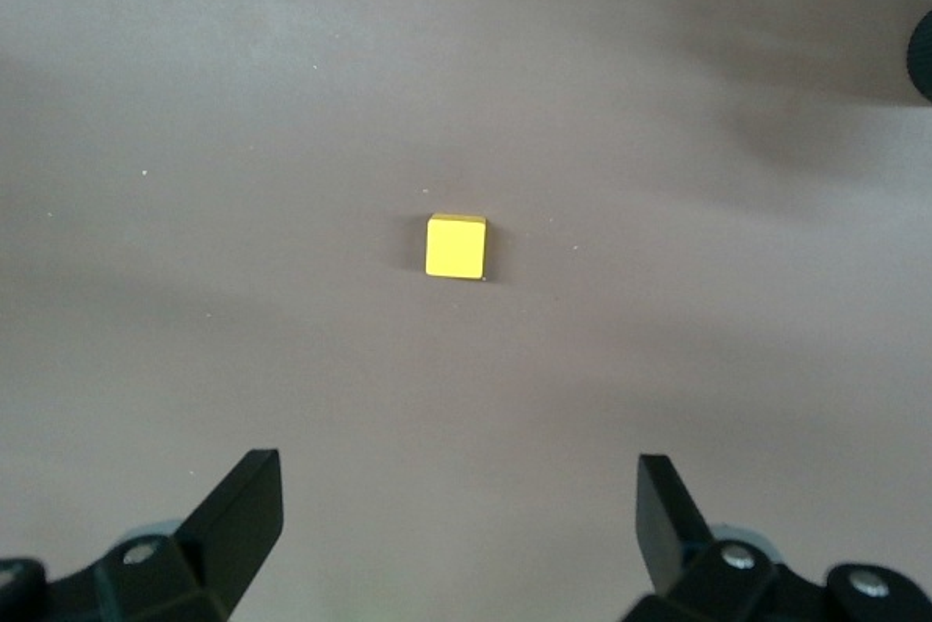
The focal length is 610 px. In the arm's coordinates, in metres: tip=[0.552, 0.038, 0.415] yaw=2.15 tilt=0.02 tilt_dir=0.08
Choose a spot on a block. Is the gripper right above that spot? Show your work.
Block: at (458, 237)
Where the gripper would land: (494, 250)
Offset right in the image: about -0.030 m
Offset up in the image: about 0.020 m
Image right, in the arm's axes = (cos(yaw), sin(yaw)) = (cos(2.15), sin(2.15)) = (-0.547, 0.837)
Image up, in the arm's axes = (-sin(yaw), cos(yaw)) = (-0.837, -0.547)
Move = offset right * image right + offset up * image up = -0.030 * (-0.547, 0.837) + 0.020 * (-0.837, -0.547) = (0.000, -0.036) m
New position = tip + move = (0.552, 0.038) + (0.000, -0.036) = (0.552, 0.002) m
Distance to move = sqrt(0.000^2 + (-0.036)^2) = 0.036 m
Lined up (within 0.02 m)? 0.036 >= 0.02, so no
